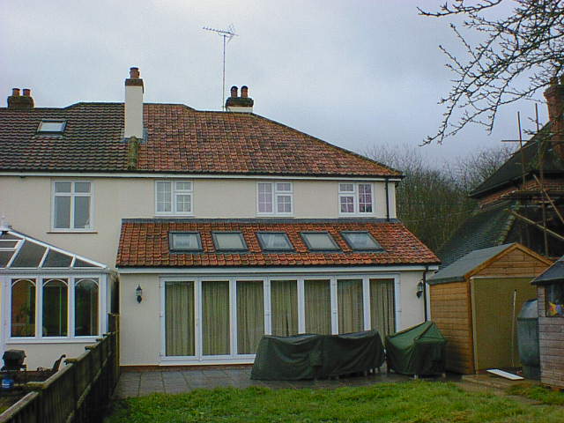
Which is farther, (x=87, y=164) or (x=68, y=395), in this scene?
(x=87, y=164)

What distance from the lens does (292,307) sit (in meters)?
21.2

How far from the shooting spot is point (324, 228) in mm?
23469

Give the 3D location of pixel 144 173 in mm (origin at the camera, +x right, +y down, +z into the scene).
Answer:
(-4340, -1206, 22797)

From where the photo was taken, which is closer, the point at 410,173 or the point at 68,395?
the point at 68,395

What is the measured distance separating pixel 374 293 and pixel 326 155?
5994 mm

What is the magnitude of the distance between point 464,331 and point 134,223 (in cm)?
1085

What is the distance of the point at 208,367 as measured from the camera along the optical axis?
20297 mm

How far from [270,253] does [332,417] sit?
998 centimetres

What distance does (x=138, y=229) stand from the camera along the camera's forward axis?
22047 millimetres

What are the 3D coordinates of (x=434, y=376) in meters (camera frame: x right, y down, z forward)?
(3.53, 3.82, 16.73)

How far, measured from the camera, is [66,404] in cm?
838

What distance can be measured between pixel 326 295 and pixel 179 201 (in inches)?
223

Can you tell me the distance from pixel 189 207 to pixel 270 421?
1263 centimetres

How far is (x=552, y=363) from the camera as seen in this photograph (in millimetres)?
13031

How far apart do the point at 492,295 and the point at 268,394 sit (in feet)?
19.0

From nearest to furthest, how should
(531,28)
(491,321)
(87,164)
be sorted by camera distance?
(531,28)
(491,321)
(87,164)

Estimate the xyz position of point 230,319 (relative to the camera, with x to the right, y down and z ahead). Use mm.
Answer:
(-1478, 3094, 20766)

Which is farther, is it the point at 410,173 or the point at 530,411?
the point at 410,173

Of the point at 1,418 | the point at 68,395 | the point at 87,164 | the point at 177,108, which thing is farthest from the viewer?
the point at 177,108

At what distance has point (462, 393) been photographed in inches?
503

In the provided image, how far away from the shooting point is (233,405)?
12.8m

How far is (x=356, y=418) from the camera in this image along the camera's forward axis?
11359mm
